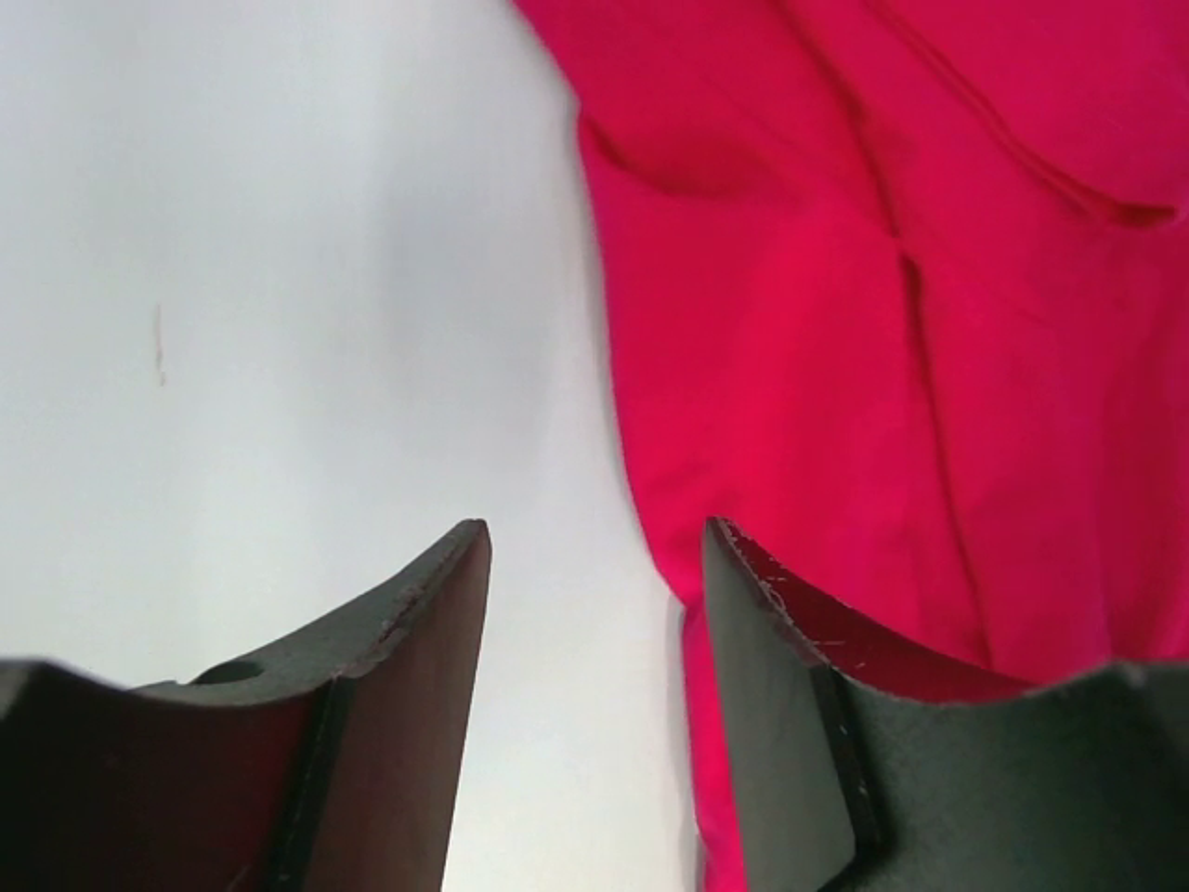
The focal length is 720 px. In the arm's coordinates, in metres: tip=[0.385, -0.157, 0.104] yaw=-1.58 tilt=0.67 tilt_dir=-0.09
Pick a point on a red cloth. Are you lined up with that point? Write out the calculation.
Red cloth: pixel (894, 236)
Spot straight below the gripper: (573, 441)
Gap right in the image ~ 0.096 m
Gap up in the image ~ 0.063 m
Image right, in the arm's axes = (cos(yaw), sin(yaw)) = (cos(-1.58), sin(-1.58)) = (-0.009, -1.000)
Image up, in the arm's axes = (-sin(yaw), cos(yaw)) = (1.000, -0.009)
Move = gap right * image right + gap up * image up = 0.096 * (-0.009, -1.000) + 0.063 * (1.000, -0.009) = (0.062, -0.097) m
Target = tip + move = (0.385, -0.157) + (0.062, -0.097) = (0.447, -0.254) m
Distance to move = sqrt(0.062**2 + (-0.097)**2) = 0.115 m
Lined up (within 0.02 m)? 0.115 >= 0.02, so no
